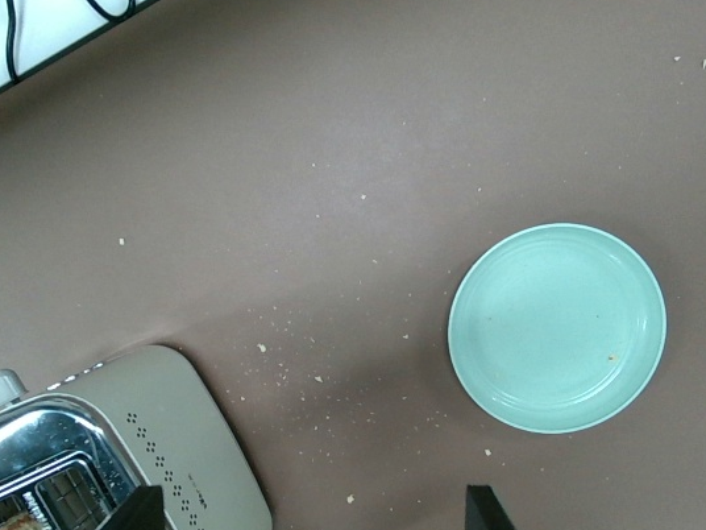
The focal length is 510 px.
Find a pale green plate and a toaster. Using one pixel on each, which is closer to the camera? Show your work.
Pale green plate: pixel (557, 328), depth: about 48.8 cm
Toaster: pixel (59, 455), depth: about 35.0 cm
Compare the depths: 35.0 < 48.8
Closer to the camera: toaster
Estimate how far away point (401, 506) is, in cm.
53.2
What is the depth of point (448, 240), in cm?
48.7
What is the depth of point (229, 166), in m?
0.492
